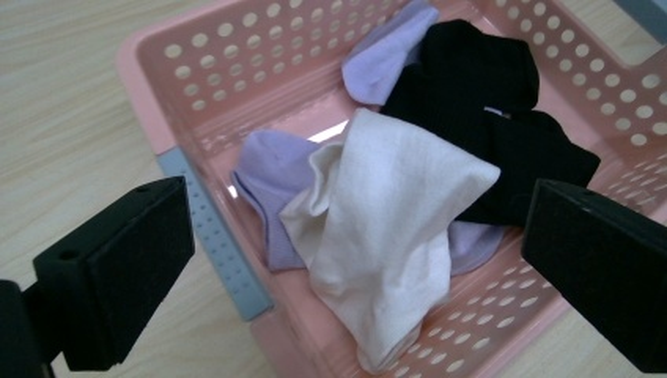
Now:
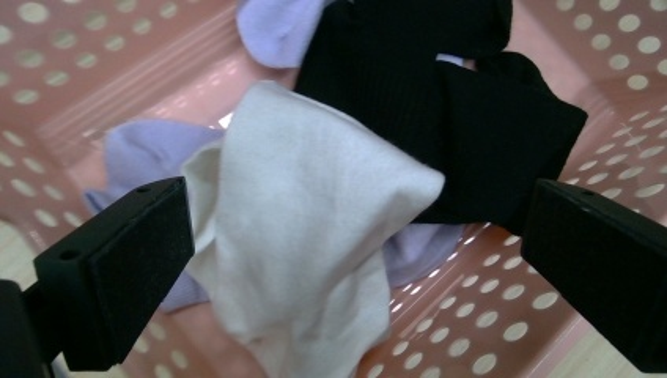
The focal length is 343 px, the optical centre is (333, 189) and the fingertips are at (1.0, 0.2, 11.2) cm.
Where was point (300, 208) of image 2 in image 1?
[397, 186]
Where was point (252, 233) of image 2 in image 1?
[361, 202]
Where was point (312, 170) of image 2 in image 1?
[407, 162]
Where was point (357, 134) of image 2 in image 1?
[441, 140]
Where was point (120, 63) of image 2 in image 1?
[256, 91]
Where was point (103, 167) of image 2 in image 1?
[234, 160]
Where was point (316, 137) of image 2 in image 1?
[411, 141]
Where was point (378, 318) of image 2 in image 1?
[442, 283]
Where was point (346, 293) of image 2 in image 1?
[423, 255]
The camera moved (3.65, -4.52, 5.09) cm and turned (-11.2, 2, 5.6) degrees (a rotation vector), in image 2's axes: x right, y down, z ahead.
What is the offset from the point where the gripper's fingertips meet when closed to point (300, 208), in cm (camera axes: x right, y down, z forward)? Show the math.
Same point in image 1: (397, 186)
Lens distortion: small
Corrected for the turn = (397, 186) rotated by (11.2, -2, -5.6) degrees = (382, 112)
Disparity in y = 112 - 208 = -96 px
Pixels from centre = 112 - 189 = -77 px
Depth = (focal length · move down - pixels from centre · move ahead) / disparity = (343 · (-4.52) - (-77) · 5.09) / (-96) = (-1550.36 - (-391.93)) / (-96) = -1158.43 / (-96) = 12.1 cm
Right of the camera = (x - centre x) · depth / focal length = (300 - 333) · 12.1 / 343 = -1.2 cm
Down from the camera = (y - centre y) · depth / focal length = (208 - 189) · 12.1 / 343 = 0.7 cm
Offset = (right, down, depth) - fingertips = (-1.2, 0.7, 12.1) - (1.0, 0.2, 11.2) = (-2.2, 0.5, 0.9) cm
Would the fingertips close on that exact spot? maybe
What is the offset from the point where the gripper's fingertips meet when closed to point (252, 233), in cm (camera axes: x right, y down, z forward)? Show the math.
Same point in image 1: (361, 202)
Lens distortion: small
Corrected for the turn = (361, 202) rotated by (11.2, -2, -5.6) degrees = (347, 132)
Disparity in y = 132 - 233 = -101 px
Pixels from centre = 132 - 189 = -57 px
Depth = (focal length · move down - pixels from centre · move ahead) / disparity = (343 · (-4.52) - (-57) · 5.09) / (-101) = (-1550.36 - (-290.13)) / (-101) = -1260.23 / (-101) = 12.5 cm
Right of the camera = (x - centre x) · depth / focal length = (252 - 333) · 12.5 / 343 = -3.0 cm
Down from the camera = (y - centre y) · depth / focal length = (233 - 189) · 12.5 / 343 = 1.6 cm
Offset = (right, down, depth) - fingertips = (-3.0, 1.6, 12.5) - (1.0, 0.2, 11.2) = (-4.0, 1.4, 1.3) cm
Would the fingertips close on that exact spot? maybe
